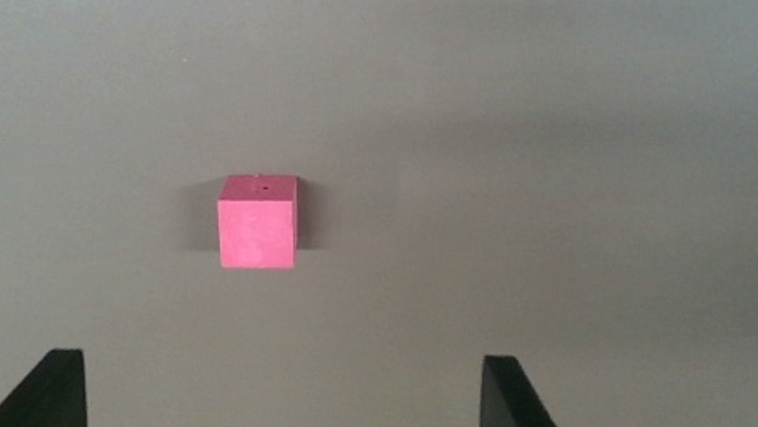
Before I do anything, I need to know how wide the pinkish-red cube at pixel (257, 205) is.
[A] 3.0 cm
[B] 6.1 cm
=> B
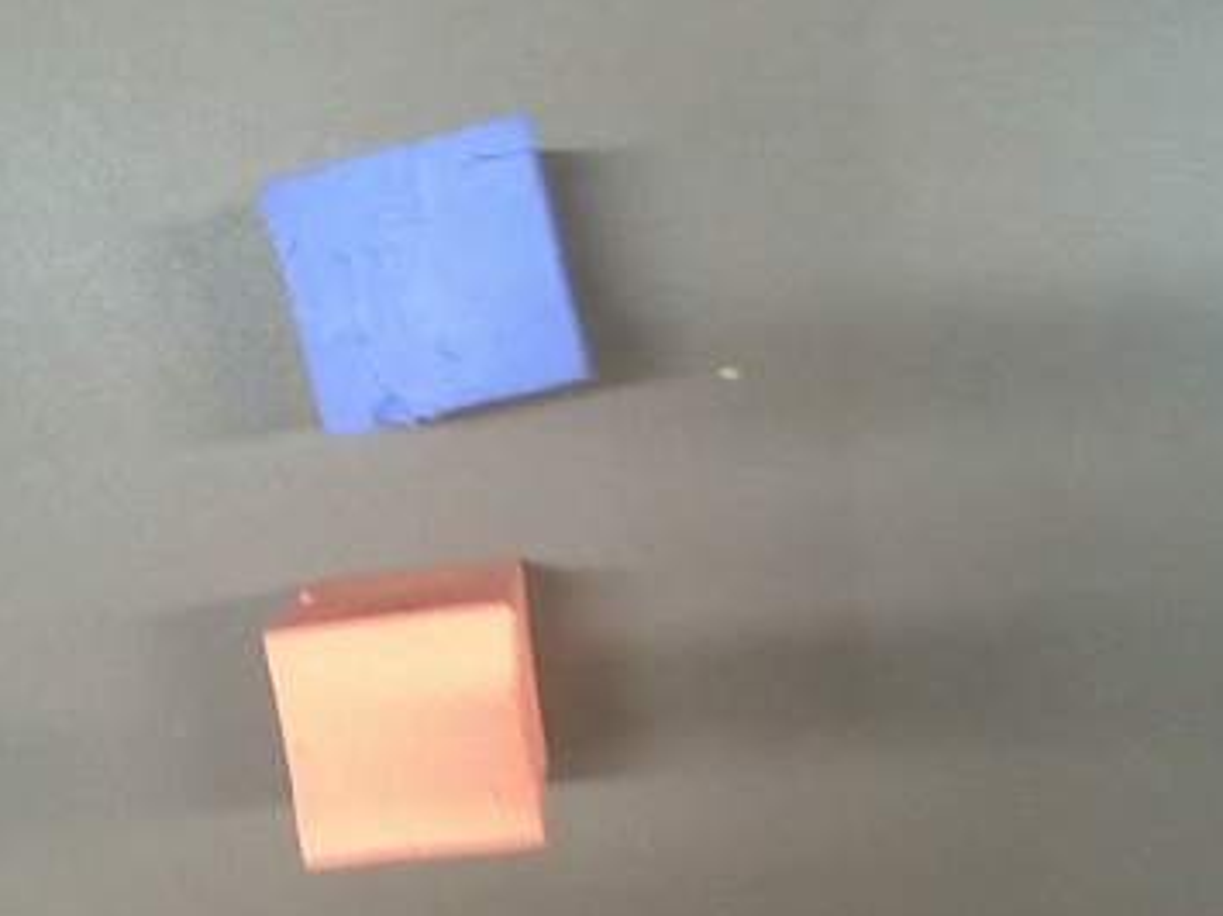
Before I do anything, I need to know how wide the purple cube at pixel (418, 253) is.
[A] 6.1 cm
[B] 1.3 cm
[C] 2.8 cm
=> A
